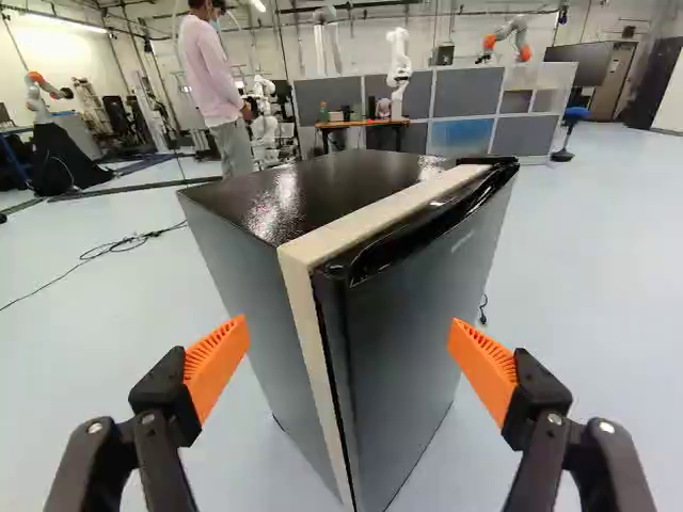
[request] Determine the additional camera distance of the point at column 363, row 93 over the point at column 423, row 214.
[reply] 2.66 m
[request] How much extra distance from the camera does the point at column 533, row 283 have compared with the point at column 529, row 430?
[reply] 1.34 m
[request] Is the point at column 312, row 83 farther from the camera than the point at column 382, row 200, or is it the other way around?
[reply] The point at column 312, row 83
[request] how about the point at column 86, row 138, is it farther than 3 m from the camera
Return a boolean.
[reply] True
